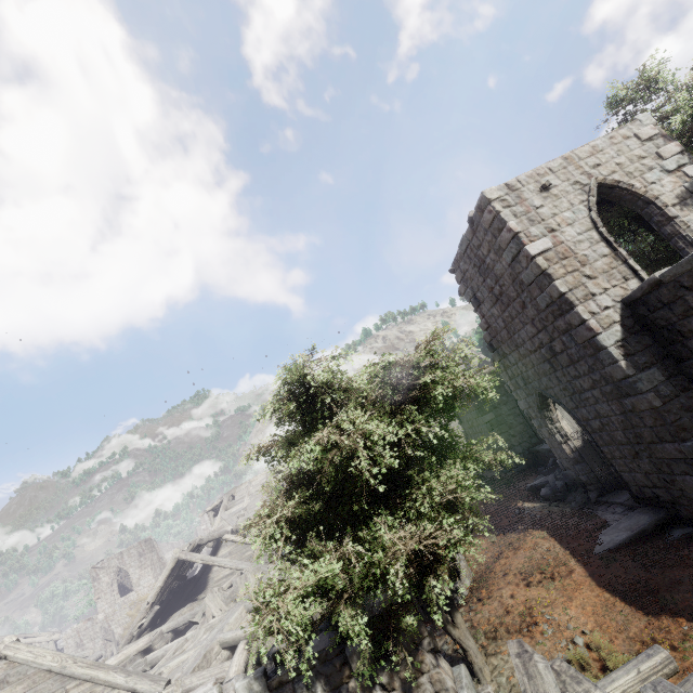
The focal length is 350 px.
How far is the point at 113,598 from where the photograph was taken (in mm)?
35938

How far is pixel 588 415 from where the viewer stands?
34.0ft

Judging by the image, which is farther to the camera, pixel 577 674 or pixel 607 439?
pixel 607 439

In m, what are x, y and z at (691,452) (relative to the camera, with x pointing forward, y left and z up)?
(7.65, -7.61, -2.33)

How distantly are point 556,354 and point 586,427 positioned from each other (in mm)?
2545

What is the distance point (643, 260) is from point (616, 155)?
341 centimetres

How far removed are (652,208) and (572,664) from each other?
11.3 meters

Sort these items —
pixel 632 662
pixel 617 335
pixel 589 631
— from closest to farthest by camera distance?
pixel 632 662 → pixel 589 631 → pixel 617 335

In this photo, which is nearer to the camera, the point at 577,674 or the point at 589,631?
the point at 577,674

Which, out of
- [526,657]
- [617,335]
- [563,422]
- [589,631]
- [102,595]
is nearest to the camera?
[526,657]

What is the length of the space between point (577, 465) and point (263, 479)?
86.2 ft

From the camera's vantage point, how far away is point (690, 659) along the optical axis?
5.91 meters

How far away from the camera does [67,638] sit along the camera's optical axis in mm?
35938

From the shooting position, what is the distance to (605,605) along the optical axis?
746 centimetres

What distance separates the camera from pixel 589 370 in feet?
31.0

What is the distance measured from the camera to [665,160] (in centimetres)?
1006

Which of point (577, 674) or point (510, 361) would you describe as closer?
point (577, 674)

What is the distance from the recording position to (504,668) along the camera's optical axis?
23.2 feet

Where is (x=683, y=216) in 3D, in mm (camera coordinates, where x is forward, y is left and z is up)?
(9523, -9270, 3586)

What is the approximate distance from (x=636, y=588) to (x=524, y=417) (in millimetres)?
11379

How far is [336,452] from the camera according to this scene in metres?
5.48

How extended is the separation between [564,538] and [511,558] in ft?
5.36

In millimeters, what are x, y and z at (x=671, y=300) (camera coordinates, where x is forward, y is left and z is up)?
(7703, -7234, 1023)
